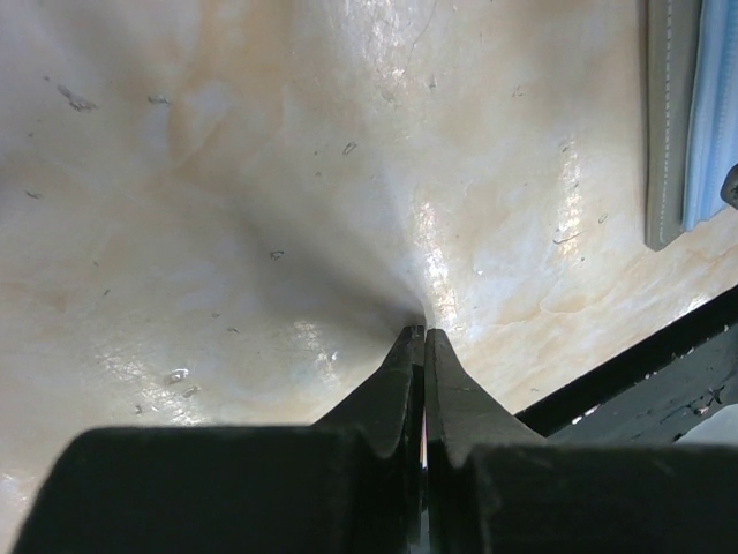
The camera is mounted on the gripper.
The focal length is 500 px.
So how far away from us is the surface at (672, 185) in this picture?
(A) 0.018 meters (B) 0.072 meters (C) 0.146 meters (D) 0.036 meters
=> (C) 0.146 meters
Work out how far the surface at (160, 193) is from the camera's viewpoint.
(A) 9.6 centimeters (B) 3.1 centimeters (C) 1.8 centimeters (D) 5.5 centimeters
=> (A) 9.6 centimeters
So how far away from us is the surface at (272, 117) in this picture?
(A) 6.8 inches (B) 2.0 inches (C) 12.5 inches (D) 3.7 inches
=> (D) 3.7 inches
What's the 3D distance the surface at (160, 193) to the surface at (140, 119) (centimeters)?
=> 1.4 centimeters.
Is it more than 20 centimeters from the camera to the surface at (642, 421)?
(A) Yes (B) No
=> (A) Yes
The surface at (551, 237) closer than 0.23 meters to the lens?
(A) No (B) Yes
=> (B) Yes
